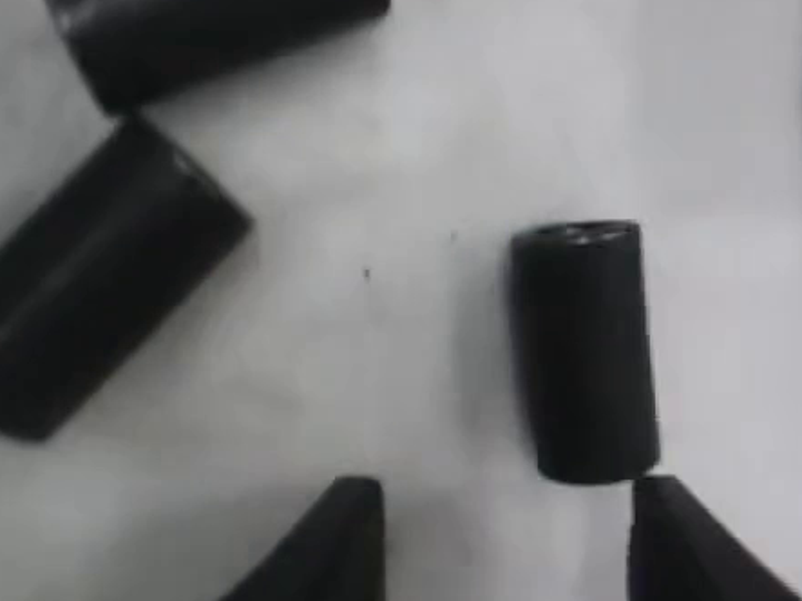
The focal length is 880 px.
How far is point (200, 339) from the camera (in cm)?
11.8
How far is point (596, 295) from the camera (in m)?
0.117
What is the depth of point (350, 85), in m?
0.118
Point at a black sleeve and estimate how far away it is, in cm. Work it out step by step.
Position in the image: (587, 350)
Endpoints: (512, 360), (648, 348)
Size in the image = sqrt((648 - 512)**2 + (360 - 348)**2) = 137 px
True size ~ 2.0 cm
Distance from the camera = focal length * true size / size in the image = 880 * 2.0 / 137 = 12.8 cm
